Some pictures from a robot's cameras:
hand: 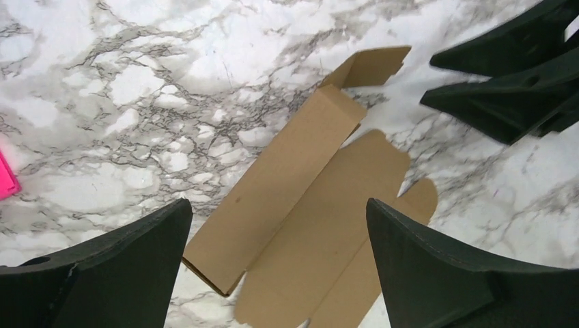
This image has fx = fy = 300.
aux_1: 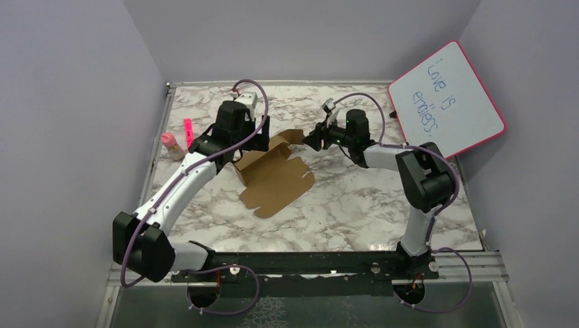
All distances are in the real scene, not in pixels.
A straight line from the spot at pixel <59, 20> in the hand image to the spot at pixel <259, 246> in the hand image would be 12.9 inches long.
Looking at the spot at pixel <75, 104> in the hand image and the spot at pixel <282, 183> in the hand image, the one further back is the spot at pixel <75, 104> in the hand image.
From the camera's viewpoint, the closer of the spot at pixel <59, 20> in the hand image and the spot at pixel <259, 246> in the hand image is the spot at pixel <259, 246> in the hand image.
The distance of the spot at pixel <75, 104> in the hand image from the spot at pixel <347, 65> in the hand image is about 11.4 inches.
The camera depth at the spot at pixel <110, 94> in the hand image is 12.6 inches.
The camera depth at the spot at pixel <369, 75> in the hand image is 12.5 inches.
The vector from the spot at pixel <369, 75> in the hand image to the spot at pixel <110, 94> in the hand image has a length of 11.1 inches.
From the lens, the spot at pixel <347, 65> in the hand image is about 10.9 inches away.
